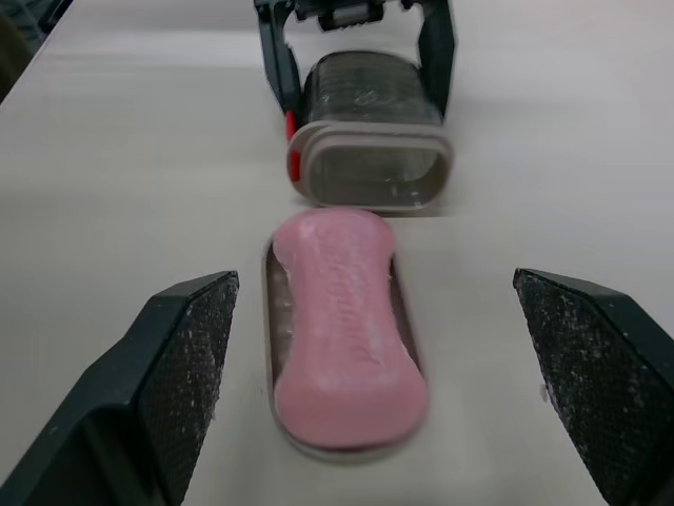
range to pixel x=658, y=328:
6.7 cm
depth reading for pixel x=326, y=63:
20.6 cm
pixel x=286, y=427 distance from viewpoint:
12.1 cm
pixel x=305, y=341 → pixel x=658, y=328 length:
9.3 cm
